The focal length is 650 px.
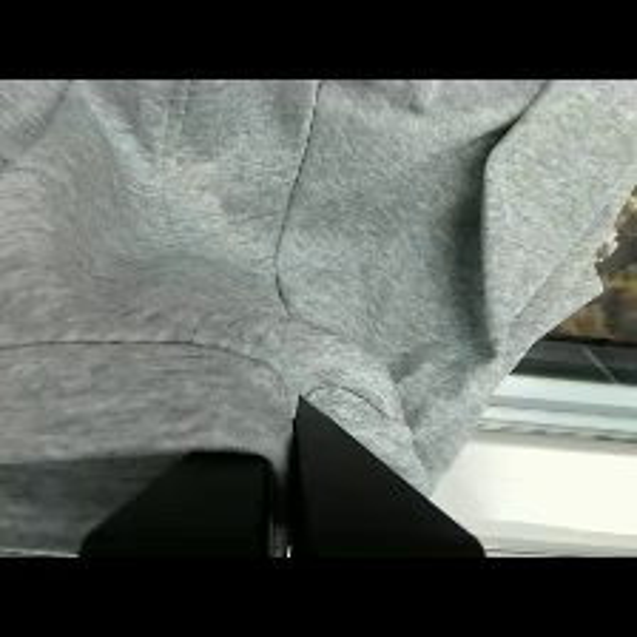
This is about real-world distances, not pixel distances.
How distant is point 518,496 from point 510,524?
2.3 cm

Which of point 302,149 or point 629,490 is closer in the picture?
point 302,149

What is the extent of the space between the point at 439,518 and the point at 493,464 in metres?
0.32

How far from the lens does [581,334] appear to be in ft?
1.23

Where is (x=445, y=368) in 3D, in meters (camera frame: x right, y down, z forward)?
(0.086, 0.008, 0.331)

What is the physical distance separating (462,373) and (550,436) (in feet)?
0.36

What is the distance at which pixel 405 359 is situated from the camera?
13.08 inches

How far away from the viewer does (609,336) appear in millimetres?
375

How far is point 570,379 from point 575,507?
3.68 inches

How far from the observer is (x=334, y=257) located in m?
0.32

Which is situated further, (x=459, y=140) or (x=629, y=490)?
(x=629, y=490)

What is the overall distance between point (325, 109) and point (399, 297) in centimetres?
9.9

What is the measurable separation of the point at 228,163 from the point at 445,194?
0.10 m

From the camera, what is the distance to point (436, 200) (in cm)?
30.9

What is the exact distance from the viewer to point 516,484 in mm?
415

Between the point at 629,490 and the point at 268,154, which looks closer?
the point at 268,154

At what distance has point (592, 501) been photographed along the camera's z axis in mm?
420

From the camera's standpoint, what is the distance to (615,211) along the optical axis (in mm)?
312

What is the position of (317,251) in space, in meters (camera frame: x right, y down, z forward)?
(0.020, -0.049, 0.320)

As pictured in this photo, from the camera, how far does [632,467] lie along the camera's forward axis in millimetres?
408

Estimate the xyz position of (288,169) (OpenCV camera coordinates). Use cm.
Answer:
(0.6, -8.4, 29.8)
